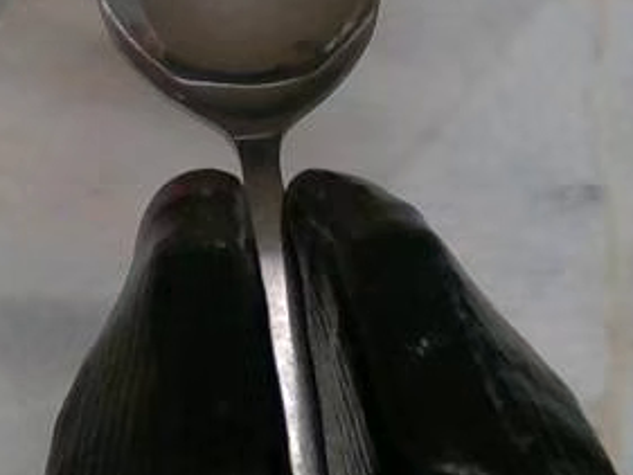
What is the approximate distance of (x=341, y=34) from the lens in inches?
4.46

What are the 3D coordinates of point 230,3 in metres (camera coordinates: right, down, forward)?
(-0.011, -0.030, 0.113)

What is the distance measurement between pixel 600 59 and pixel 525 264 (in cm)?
20.0

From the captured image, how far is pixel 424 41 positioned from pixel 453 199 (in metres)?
0.14

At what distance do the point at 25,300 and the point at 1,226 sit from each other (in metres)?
0.06

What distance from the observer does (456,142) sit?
2.481ft

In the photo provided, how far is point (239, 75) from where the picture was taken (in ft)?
0.36

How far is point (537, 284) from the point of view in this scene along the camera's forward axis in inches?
28.97

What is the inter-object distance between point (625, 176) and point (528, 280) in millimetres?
124

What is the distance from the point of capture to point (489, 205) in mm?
745

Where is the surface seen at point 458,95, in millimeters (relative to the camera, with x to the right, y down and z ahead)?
(113, -119, 770)

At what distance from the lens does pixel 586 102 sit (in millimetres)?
790

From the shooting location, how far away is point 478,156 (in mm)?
756

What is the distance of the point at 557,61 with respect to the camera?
31.34 inches

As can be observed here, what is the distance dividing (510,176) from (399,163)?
8.8 centimetres

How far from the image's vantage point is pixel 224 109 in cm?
11.1

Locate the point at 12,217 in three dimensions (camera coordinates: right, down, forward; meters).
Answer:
(-0.234, -0.015, 0.676)
